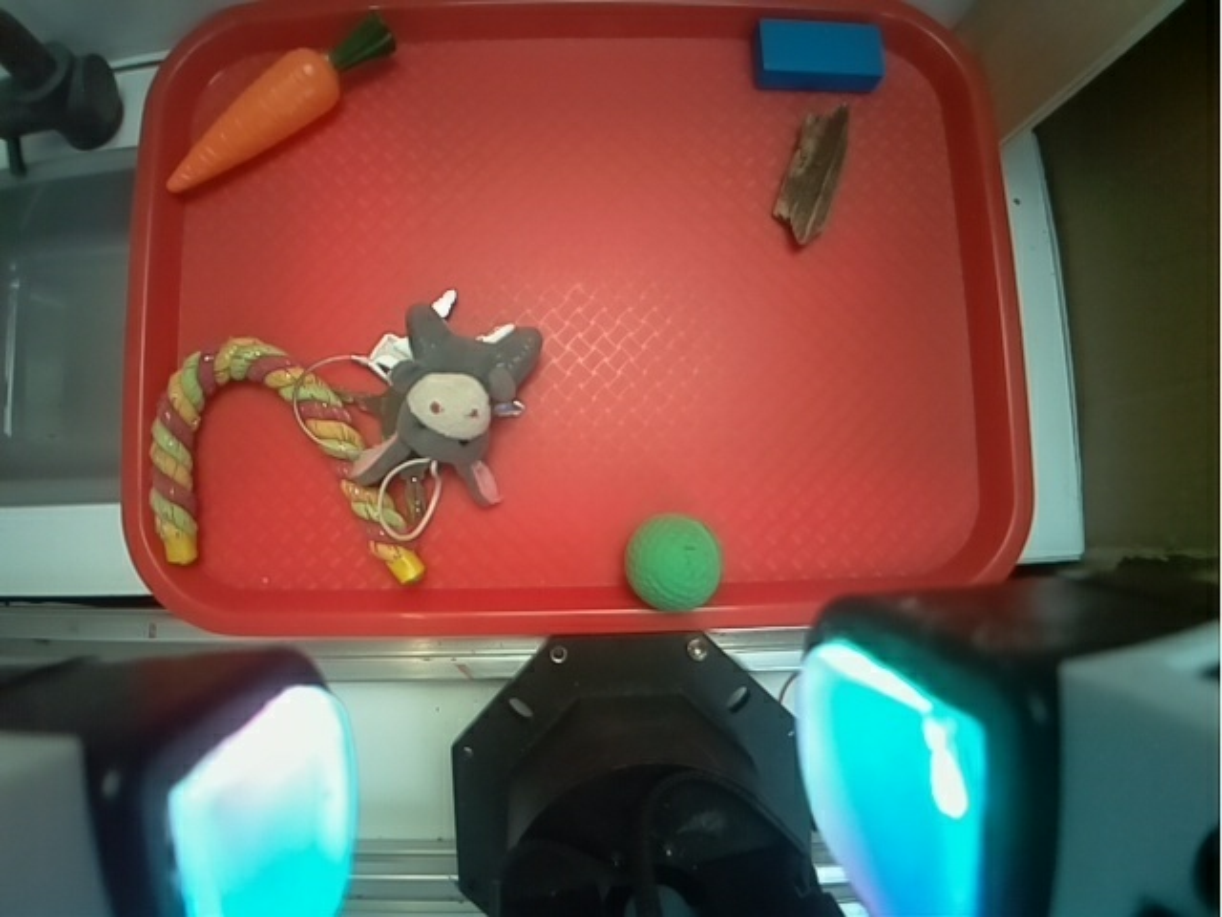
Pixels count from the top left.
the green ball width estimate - 4.0cm
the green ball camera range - 25.6cm
